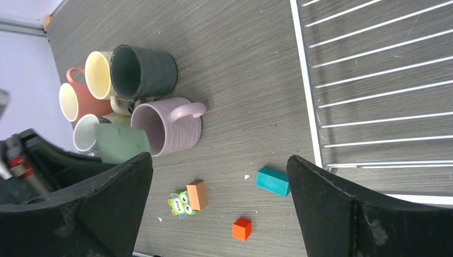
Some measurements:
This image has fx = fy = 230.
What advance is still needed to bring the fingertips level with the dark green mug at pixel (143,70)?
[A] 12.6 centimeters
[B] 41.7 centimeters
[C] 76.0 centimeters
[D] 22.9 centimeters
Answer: D
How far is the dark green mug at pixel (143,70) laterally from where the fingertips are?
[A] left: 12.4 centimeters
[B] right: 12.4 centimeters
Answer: A
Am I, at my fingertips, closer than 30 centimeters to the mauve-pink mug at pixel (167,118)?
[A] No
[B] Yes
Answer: B
